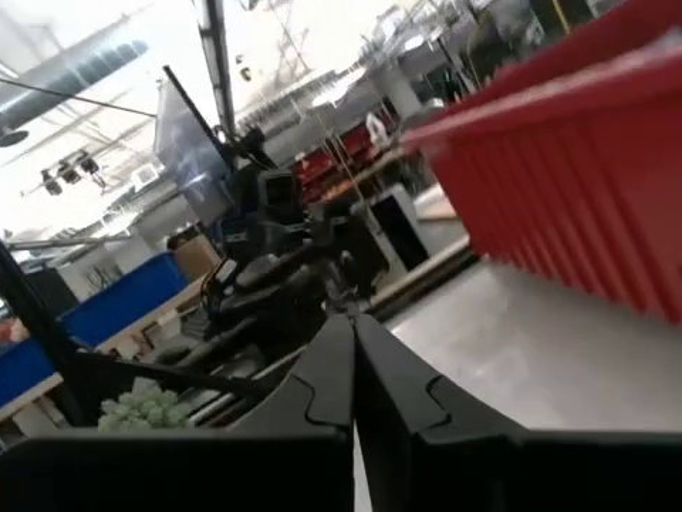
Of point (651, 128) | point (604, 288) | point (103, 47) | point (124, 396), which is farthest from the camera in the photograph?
point (103, 47)

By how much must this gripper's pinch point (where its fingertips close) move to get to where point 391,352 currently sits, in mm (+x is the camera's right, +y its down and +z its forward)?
(7, -2, -25)

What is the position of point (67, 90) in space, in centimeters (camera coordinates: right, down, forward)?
(-195.5, -118.4, 312.8)

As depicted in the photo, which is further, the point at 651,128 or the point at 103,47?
the point at 103,47

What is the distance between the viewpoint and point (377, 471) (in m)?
0.081

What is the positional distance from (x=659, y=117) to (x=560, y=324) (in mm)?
265

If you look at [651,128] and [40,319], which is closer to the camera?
[651,128]

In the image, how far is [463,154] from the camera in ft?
1.888

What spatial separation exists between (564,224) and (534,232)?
0.072m

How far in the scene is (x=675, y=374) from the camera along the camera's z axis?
1.144ft

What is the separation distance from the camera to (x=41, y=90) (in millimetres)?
3049

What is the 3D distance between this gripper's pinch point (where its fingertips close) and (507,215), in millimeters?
500

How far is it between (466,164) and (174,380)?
600 mm

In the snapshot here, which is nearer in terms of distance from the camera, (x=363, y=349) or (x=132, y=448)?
(x=132, y=448)

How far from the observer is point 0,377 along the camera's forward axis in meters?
2.044

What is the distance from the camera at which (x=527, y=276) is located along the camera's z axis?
62.4cm

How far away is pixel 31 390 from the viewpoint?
2.070m

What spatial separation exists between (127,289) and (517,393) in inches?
87.39

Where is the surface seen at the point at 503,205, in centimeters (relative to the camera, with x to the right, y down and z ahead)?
(19.1, -6.0, 56.0)

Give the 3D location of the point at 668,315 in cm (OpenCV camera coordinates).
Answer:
(25.7, 4.7, 38.0)

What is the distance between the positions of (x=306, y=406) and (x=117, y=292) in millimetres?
2469

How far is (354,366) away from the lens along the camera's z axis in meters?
0.081

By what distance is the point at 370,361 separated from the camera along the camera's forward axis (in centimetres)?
8.3

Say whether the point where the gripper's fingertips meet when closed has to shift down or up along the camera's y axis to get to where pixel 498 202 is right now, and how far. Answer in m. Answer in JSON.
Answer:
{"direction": "up", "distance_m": 0.083}

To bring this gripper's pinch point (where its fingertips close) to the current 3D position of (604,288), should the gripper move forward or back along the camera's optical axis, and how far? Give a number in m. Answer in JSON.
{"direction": "forward", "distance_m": 0.344}

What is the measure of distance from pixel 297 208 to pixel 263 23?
4187mm

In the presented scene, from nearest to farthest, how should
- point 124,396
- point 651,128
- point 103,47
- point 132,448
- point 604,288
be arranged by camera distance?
point 132,448 < point 651,128 < point 604,288 < point 124,396 < point 103,47
